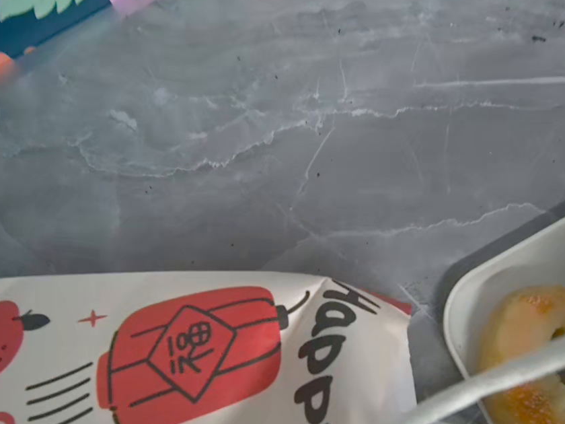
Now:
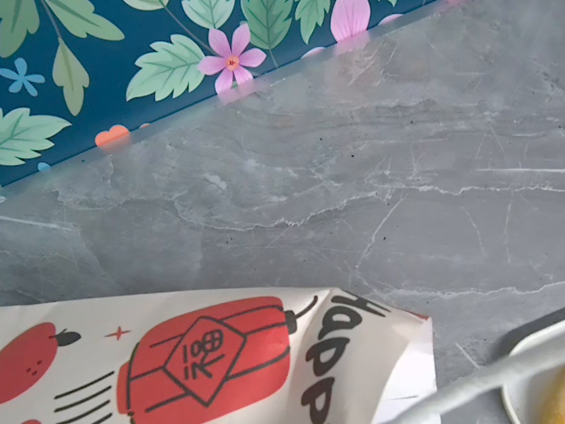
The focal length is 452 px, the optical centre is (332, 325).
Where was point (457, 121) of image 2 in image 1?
[389, 27]
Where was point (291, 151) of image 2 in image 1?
[206, 76]
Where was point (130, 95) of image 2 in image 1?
[3, 14]
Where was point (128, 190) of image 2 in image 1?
[22, 137]
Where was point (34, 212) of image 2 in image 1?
out of view
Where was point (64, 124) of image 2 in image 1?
out of view
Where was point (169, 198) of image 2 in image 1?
[71, 143]
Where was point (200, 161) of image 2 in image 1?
[101, 94]
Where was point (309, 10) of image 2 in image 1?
out of view
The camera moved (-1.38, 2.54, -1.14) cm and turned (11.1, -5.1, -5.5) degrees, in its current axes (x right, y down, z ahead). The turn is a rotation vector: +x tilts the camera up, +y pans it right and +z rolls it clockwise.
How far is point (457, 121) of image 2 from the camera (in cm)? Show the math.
Same point in image 1: (389, 27)
Lens distortion: small, but non-square pixels can throw off triangulation
Depth ≈ 37.3 cm
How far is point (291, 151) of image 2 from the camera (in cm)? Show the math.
Same point in image 1: (206, 76)
Lens distortion: small, but non-square pixels can throw off triangulation
Depth ≈ 37.9 cm
